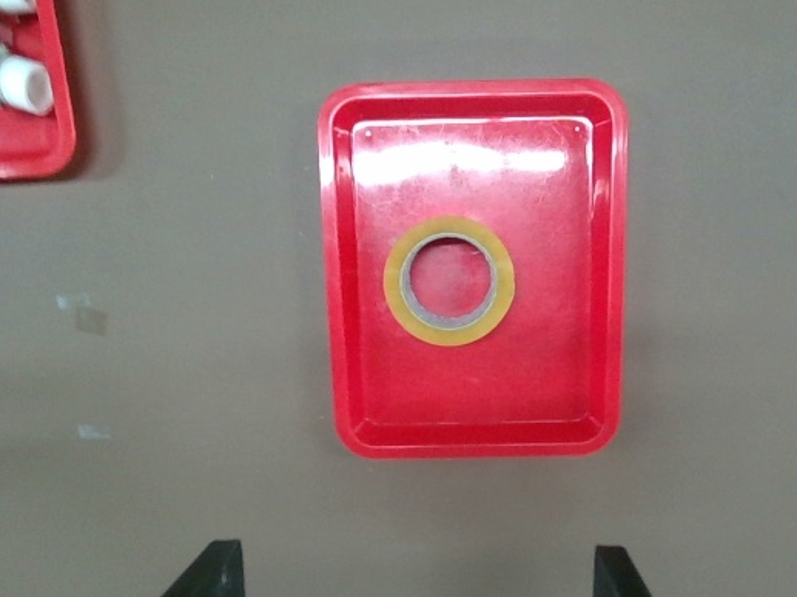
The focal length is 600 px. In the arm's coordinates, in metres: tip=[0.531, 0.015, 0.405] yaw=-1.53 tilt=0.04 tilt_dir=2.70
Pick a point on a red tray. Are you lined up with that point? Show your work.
Red tray: pixel (523, 158)
Where the gripper would land: (455, 345)
Gap right in the image ≈ 0.063 m
Gap up in the image ≈ 0.164 m
Image right, in the arm's axes = (cos(yaw), sin(yaw)) = (cos(-1.53), sin(-1.53)) = (0.041, -0.999)
Image up, in the arm's axes = (-sin(yaw), cos(yaw)) = (0.999, 0.041)
Move = gap right × image right + gap up × image up = 0.063 × (0.041, -0.999) + 0.164 × (0.999, 0.041) = (0.166, -0.056) m
Goal = tip + move = (0.531, 0.015) + (0.166, -0.056) = (0.697, -0.041) m
Distance to move = √(0.166² + (-0.056)²) = 0.175 m
Lined up (within 0.02 m)? 0.175 ≥ 0.02, so no
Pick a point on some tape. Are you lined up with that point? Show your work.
Tape: pixel (437, 330)
Where the gripper would land: (455, 345)
Gap right in the image ≈ -0.015 m
Gap up in the image ≈ 0.014 m
Image right, in the arm's axes = (cos(yaw), sin(yaw)) = (cos(-1.53), sin(-1.53)) = (0.041, -0.999)
Image up, in the arm's axes = (-sin(yaw), cos(yaw)) = (0.999, 0.041)
Move = gap right × image right + gap up × image up = -0.015 × (0.041, -0.999) + 0.014 × (0.999, 0.041) = (0.013, 0.016) m
Goal = tip + move = (0.531, 0.015) + (0.013, 0.016) = (0.544, 0.031) m
Distance to move = √(0.013² + 0.016²) = 0.021 m
Lined up (within 0.02 m)? 0.021 ≥ 0.02, so no
